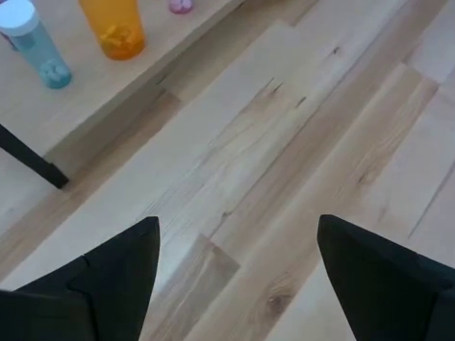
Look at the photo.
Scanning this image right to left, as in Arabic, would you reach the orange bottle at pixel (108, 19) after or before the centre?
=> after
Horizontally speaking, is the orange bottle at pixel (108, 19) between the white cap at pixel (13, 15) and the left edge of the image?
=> no
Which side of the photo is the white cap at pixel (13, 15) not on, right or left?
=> right
